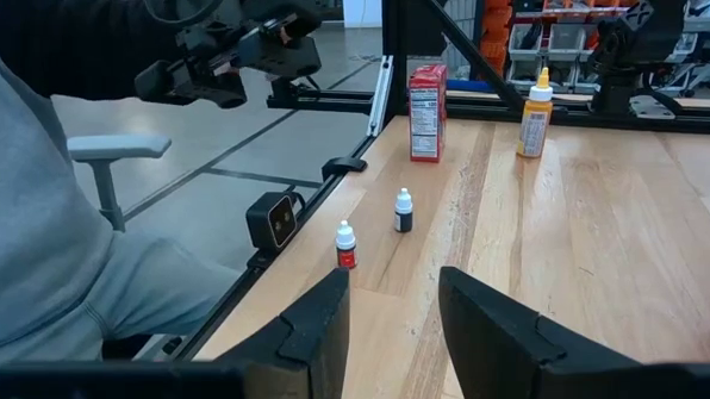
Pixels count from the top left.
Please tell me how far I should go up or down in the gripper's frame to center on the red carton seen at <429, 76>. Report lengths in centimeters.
5.0 centimetres up
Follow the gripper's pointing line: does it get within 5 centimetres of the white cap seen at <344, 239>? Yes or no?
No
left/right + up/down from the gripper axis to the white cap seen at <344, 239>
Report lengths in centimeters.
2.0 centimetres left and 9.0 centimetres down
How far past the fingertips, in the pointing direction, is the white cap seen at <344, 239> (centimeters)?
23.0 centimetres
